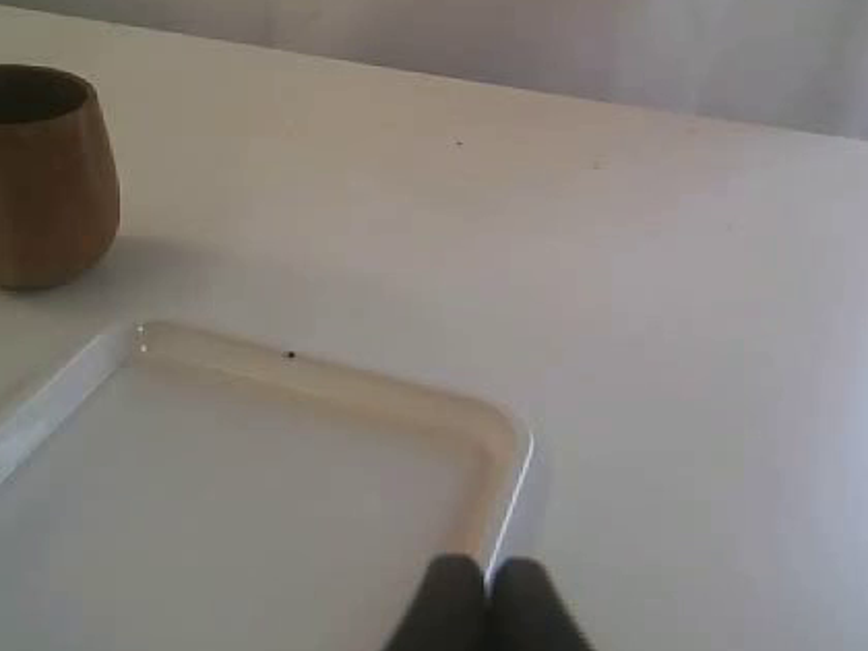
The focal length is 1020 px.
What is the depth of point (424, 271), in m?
0.494
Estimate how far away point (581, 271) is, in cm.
51.1
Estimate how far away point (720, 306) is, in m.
0.496
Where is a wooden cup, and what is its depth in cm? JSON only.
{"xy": [17, 172], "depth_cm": 40.2}
